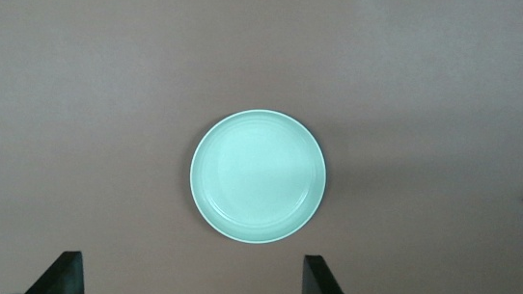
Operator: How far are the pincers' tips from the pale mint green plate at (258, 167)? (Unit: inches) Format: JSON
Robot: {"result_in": 16.2}
